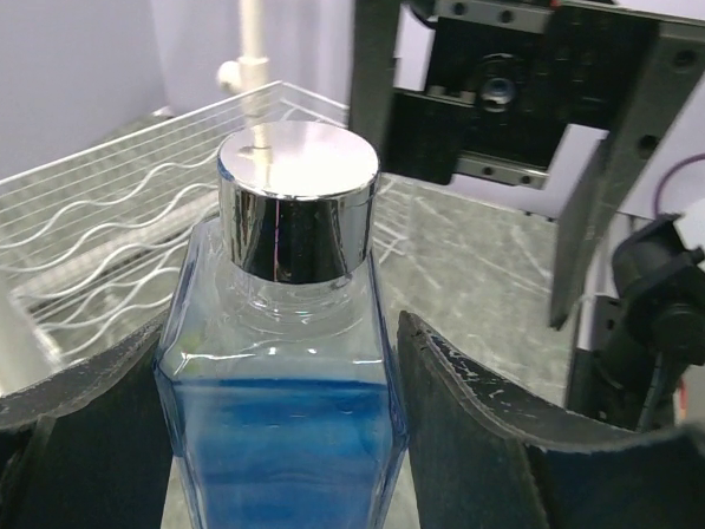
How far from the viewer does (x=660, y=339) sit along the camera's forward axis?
1.275ft

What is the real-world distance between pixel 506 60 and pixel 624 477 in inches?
8.78

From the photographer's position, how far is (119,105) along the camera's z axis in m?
0.78

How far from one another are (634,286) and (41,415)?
1.369 feet

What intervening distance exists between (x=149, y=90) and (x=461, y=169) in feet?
2.39

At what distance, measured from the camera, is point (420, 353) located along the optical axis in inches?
4.49

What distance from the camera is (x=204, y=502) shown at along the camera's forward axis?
0.12 meters

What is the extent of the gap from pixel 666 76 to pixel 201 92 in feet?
2.53

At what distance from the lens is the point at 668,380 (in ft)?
1.37

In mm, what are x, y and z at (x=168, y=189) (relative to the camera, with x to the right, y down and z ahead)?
(-246, -100, 664)

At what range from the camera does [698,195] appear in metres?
0.65

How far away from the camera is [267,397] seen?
0.10 metres

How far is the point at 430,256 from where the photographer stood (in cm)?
59.7

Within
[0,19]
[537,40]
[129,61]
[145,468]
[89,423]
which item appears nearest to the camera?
[89,423]

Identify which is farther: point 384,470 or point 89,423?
point 384,470

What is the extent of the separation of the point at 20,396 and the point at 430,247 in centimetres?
55.0

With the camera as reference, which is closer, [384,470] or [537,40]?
[384,470]

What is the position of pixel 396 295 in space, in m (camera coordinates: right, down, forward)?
(0.045, 0.033, 0.545)

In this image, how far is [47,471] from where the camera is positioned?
64mm

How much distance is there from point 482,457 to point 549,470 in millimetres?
22

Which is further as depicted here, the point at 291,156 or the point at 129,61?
the point at 129,61

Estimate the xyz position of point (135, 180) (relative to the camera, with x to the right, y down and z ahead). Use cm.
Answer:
(-29.8, -11.6, 67.9)

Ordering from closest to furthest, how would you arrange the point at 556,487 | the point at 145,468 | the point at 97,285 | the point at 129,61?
the point at 556,487 → the point at 145,468 → the point at 97,285 → the point at 129,61
